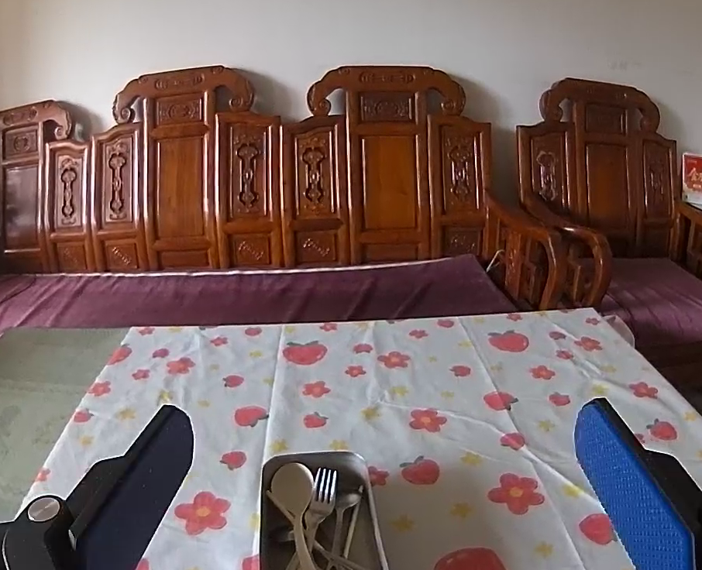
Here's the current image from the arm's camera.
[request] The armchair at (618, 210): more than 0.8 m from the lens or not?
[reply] Yes
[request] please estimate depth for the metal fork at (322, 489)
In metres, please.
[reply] The depth is 0.51 m.
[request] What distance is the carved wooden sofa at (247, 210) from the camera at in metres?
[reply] 1.54 m or so.
